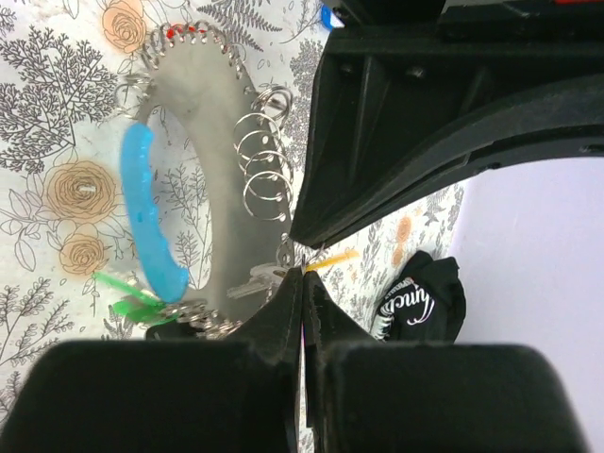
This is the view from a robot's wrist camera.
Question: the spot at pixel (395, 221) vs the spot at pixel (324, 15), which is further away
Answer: The spot at pixel (395, 221)

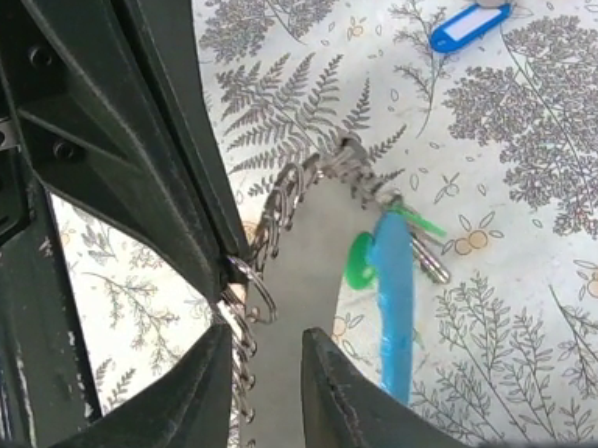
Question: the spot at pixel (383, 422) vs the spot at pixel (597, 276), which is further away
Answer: The spot at pixel (597, 276)

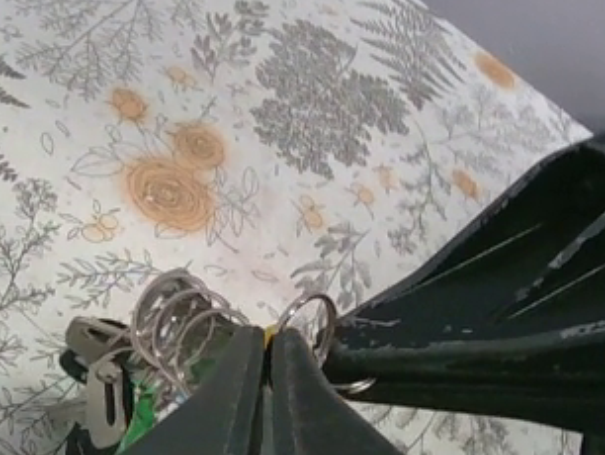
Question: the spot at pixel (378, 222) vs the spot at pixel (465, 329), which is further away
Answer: The spot at pixel (378, 222)

